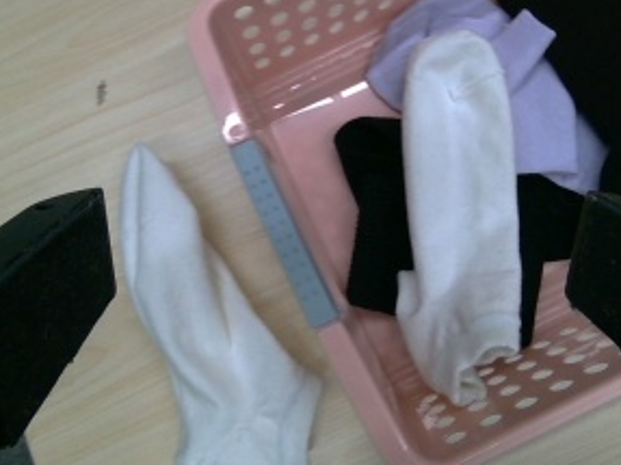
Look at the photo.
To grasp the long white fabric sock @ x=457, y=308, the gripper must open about 4.7 cm.
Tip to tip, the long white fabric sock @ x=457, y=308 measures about 17.1 cm.
